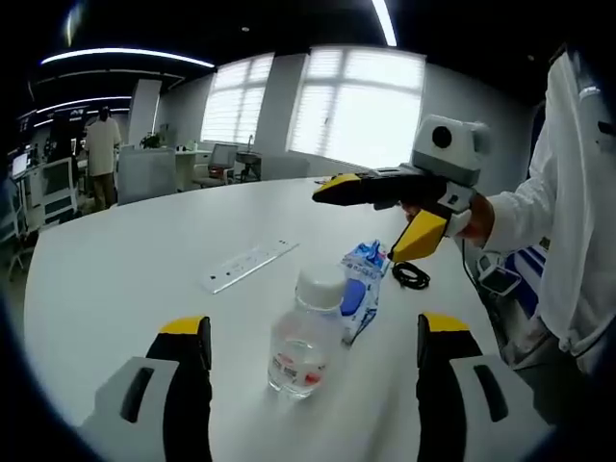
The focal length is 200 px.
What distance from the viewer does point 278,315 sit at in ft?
0.989

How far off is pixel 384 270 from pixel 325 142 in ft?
8.077

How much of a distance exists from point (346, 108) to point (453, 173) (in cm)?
268.2

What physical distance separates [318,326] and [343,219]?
0.711 m

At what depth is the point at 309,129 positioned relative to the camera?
264.3cm

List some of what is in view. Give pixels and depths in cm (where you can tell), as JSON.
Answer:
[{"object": "clear plastic bottle", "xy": [306, 332]}, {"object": "black coiled cable", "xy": [411, 275]}, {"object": "white power strip", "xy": [251, 265], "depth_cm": 41.2}, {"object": "blue-and-white packet", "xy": [365, 290], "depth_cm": 39.2}, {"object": "white table", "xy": [116, 279]}]

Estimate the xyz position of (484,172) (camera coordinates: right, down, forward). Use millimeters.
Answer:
(2041, -673, 1719)

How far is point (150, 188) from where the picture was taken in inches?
40.54

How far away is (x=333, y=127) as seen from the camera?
2486mm

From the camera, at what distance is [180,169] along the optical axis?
2808 millimetres

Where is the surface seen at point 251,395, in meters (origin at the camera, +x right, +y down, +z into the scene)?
(-0.072, 0.190, 0.166)

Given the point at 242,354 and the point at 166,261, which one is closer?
the point at 242,354

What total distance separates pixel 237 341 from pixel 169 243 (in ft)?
1.030

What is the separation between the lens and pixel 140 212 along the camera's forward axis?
0.495 metres

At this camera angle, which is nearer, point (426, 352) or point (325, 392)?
point (426, 352)

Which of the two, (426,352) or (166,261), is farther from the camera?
(166,261)

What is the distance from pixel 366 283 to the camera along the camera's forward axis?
0.412 m

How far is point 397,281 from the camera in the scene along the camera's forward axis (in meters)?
0.459
